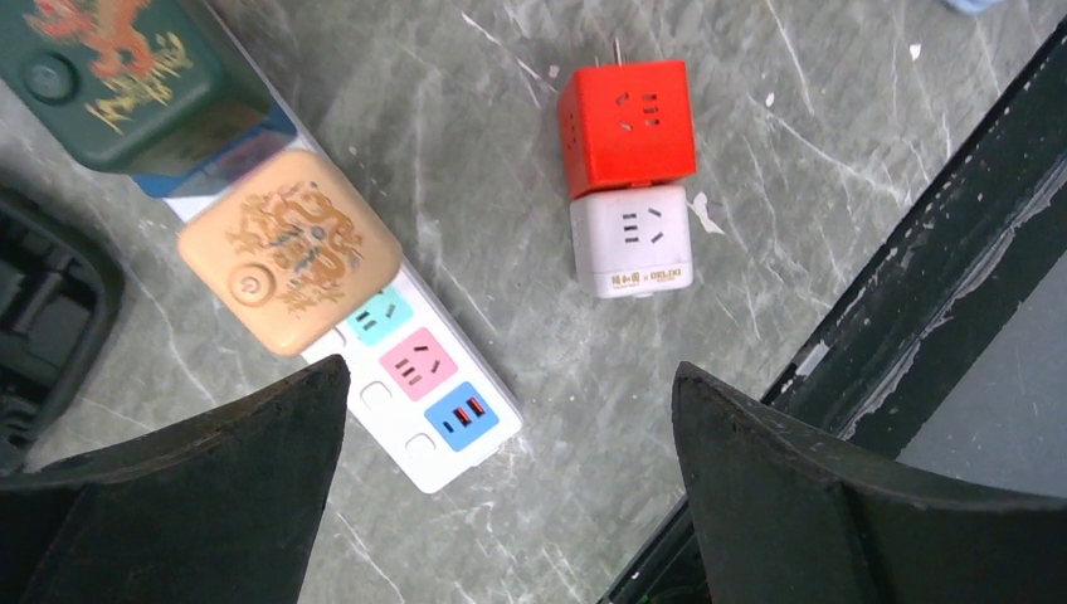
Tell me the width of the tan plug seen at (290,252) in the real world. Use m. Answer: The estimated width of the tan plug seen at (290,252) is 0.058 m.
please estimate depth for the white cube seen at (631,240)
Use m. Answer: The camera sees the white cube seen at (631,240) at a depth of 0.293 m.
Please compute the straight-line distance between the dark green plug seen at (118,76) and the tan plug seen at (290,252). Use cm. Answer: The distance from the dark green plug seen at (118,76) to the tan plug seen at (290,252) is 7.2 cm.
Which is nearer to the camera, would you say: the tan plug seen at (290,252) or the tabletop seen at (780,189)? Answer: Of the two, the tan plug seen at (290,252) and the tabletop seen at (780,189), the one nearest the camera is the tan plug.
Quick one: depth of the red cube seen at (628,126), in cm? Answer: The red cube seen at (628,126) lies at roughly 27.6 cm from the camera.
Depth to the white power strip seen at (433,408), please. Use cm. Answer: The distance from the camera to the white power strip seen at (433,408) is 32.5 cm.
